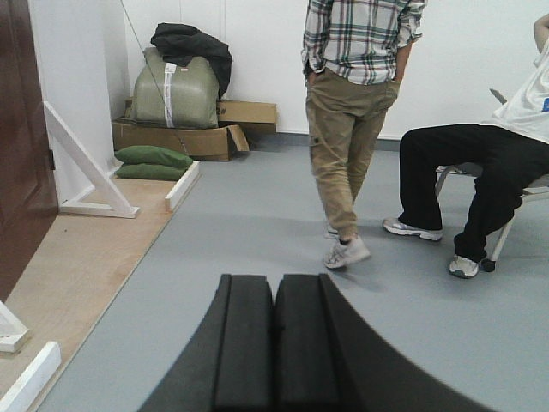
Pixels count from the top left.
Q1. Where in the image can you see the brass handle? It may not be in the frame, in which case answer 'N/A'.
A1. N/A

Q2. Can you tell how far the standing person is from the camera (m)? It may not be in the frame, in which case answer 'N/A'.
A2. 1.77

